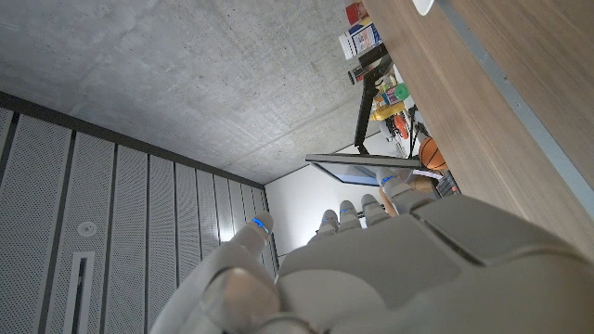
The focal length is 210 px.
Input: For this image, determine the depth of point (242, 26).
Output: I'd say 98.5 centimetres.
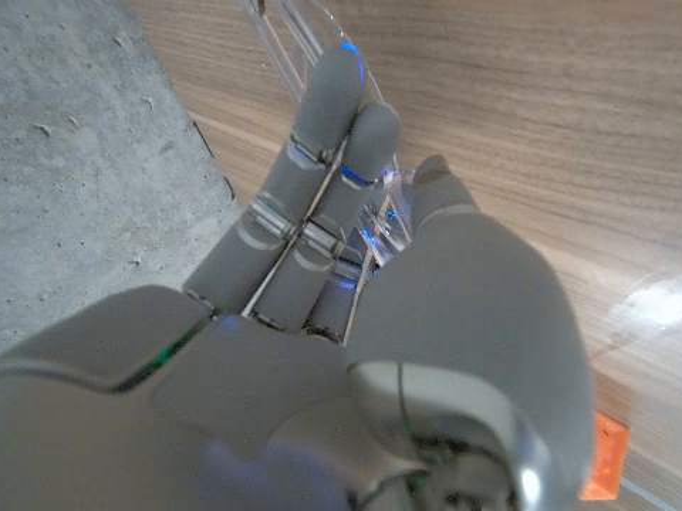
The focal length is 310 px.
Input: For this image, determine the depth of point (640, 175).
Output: I'd say 12.3 centimetres.
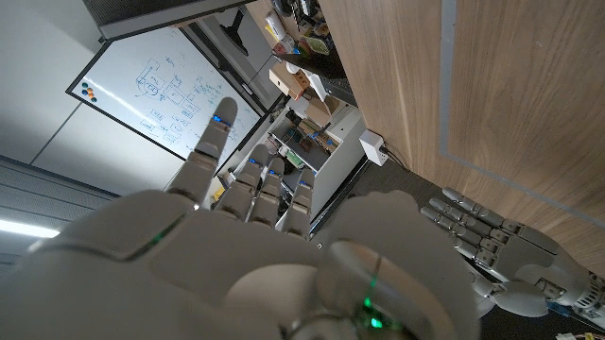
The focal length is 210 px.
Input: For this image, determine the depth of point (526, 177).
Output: I'd say 42.0 centimetres.
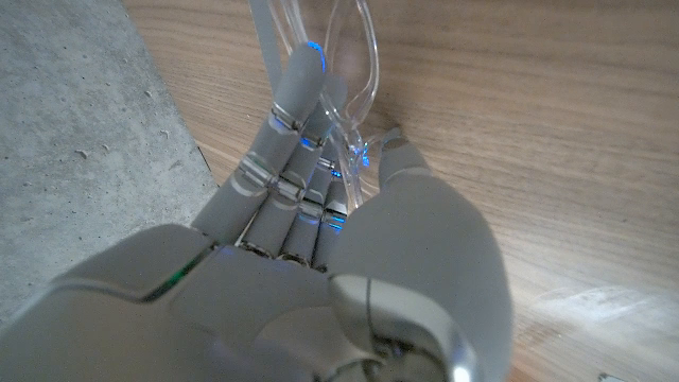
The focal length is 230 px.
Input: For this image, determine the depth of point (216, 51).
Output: I'd say 19.8 centimetres.
